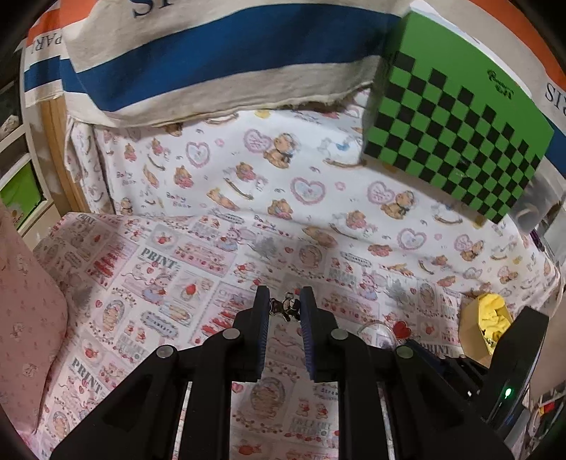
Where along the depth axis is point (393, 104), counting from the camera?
12.2 cm
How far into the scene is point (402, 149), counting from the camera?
14.4 cm
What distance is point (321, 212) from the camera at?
23.2 cm
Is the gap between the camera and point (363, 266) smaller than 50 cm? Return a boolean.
true
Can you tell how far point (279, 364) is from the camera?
16.4 cm
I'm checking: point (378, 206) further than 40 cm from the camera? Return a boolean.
false
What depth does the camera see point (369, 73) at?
19.3 cm
